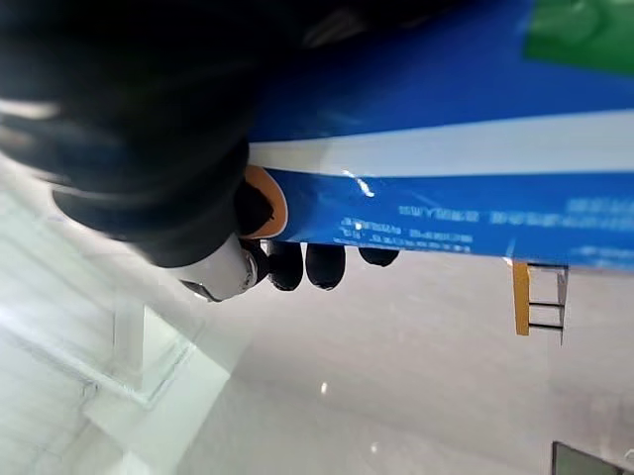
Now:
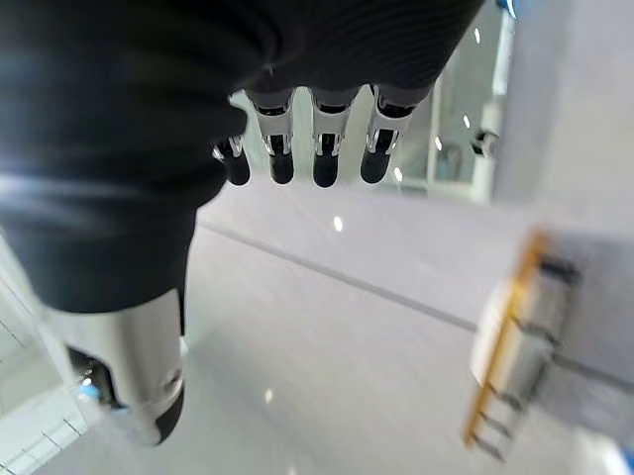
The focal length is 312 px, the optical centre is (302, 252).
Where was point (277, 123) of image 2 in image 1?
moved
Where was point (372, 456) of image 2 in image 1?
[445, 398]
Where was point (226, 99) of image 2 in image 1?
on the gripper
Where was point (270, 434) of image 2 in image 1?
[341, 419]
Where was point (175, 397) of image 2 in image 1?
moved
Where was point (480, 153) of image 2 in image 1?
hidden
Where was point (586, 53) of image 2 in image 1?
out of view
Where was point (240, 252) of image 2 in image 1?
hidden
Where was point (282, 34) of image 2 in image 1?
on the gripper
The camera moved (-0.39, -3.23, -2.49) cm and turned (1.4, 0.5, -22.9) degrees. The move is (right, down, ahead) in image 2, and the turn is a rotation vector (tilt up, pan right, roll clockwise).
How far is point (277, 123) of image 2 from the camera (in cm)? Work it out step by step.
Match in image 1: it moved, so can't triangulate
Depth ≈ 16.8 cm
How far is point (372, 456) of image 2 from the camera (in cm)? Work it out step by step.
Match in image 1: (445, 398)
Lens distortion: small
Without the rotation = (445, 398) rotated by (-1.4, -0.5, 22.9) degrees = (374, 451)
Disparity in y = 451 − 456 = -5 px, too small to triangulate
Depth ≈ 103.7 cm
